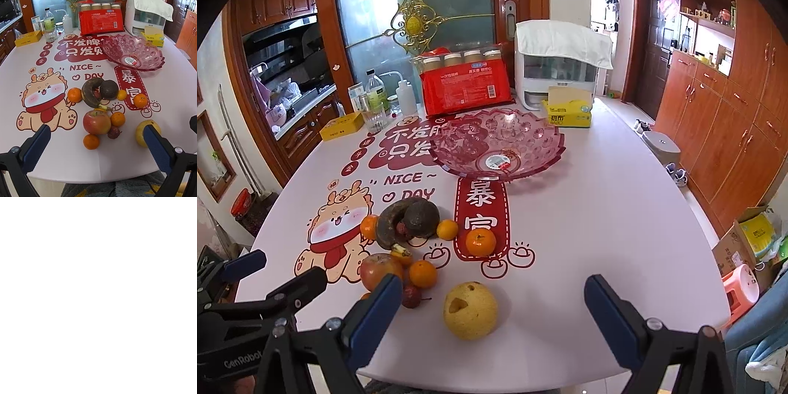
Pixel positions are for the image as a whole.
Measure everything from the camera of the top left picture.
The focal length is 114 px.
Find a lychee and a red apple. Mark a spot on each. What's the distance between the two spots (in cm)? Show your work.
Lychee: pixel (113, 132), depth ≈ 26.7 cm
Red apple: pixel (96, 122), depth ≈ 24.7 cm
Gap across the image ≈ 5.3 cm
Depth gap = 26.7 - 24.7 = 2.0 cm
Straight-line distance = √(gap across the image² + depth gap²) = √(5.3² + 2.0²) = 5.7 cm
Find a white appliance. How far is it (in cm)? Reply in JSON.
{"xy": [147, 16], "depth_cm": 52.9}
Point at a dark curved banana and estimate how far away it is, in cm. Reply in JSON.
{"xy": [91, 92], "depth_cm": 32.0}
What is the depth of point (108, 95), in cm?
32.2
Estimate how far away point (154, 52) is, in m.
0.449
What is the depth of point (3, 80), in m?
0.413
